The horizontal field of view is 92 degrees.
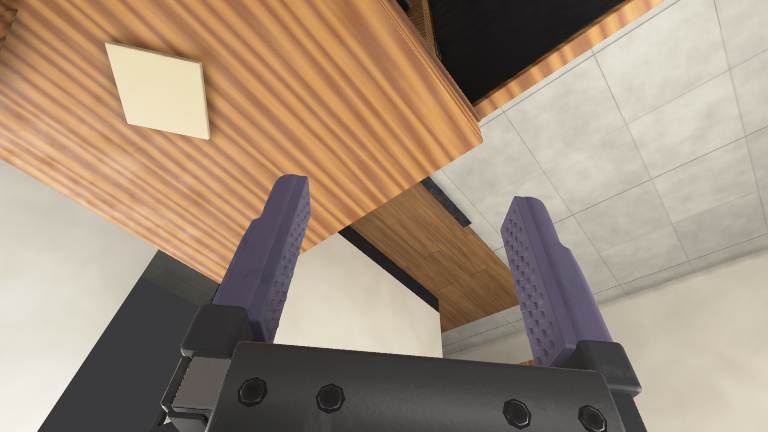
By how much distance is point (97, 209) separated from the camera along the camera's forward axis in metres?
0.58

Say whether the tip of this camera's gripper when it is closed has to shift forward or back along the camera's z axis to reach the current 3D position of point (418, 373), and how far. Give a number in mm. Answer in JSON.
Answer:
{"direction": "back", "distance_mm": 64}

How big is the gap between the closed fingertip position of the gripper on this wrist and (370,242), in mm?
2167

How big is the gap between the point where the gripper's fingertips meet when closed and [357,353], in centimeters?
7.0

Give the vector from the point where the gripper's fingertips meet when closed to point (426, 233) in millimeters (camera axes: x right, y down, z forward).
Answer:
(245, 109, 2083)

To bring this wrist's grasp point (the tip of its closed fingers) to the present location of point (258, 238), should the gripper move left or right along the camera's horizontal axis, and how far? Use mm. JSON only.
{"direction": "left", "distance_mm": 42}

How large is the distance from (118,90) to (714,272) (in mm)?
3034

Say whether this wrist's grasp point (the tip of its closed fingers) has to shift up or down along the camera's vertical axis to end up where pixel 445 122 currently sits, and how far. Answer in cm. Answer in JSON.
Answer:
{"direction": "up", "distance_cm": 11.0}

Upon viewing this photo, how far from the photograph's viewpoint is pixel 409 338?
214.1 cm

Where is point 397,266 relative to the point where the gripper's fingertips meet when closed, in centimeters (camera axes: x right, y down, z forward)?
(7.9, 33.4, 228.5)

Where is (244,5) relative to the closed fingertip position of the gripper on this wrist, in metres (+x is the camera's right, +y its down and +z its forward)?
(-0.150, -0.209, 0.245)

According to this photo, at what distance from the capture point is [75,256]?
1699 millimetres

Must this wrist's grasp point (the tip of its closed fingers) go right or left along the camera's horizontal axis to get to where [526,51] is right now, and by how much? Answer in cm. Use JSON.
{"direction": "right", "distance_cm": 18.0}

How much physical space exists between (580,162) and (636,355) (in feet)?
4.44

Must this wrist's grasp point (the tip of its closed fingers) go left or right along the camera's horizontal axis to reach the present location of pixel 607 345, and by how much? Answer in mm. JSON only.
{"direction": "right", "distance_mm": 42}

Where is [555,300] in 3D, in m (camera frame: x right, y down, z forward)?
(0.043, 0.021, 0.094)

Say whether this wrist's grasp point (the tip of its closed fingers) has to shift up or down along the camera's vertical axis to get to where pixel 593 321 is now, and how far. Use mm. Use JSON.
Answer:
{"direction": "down", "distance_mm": 30}

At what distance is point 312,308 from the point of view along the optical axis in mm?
1658

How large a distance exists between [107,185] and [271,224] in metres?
0.58

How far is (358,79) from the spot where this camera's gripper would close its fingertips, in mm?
330
